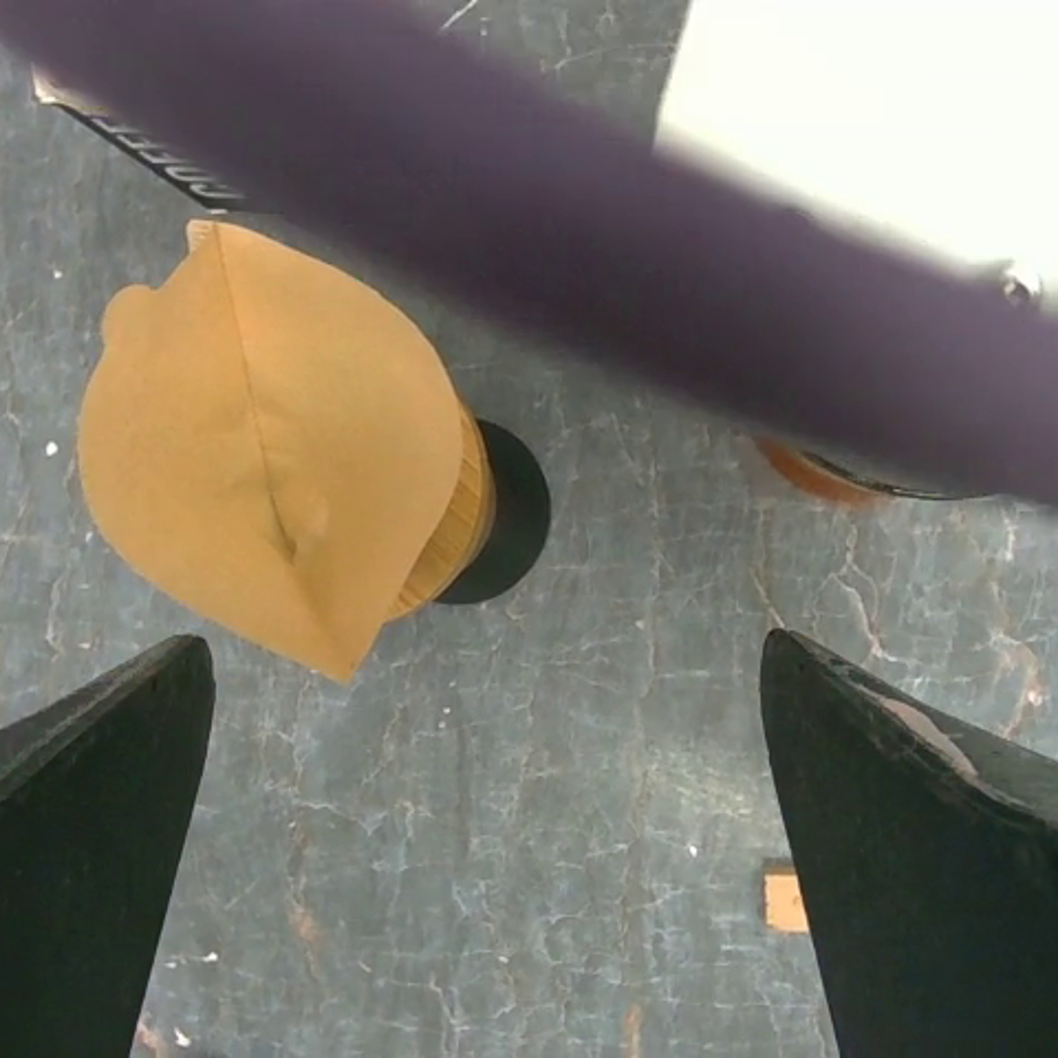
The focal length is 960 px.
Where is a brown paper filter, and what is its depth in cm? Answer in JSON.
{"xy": [274, 413], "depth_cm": 30.0}
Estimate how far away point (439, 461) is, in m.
0.25
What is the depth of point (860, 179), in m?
0.08
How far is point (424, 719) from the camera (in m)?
0.47
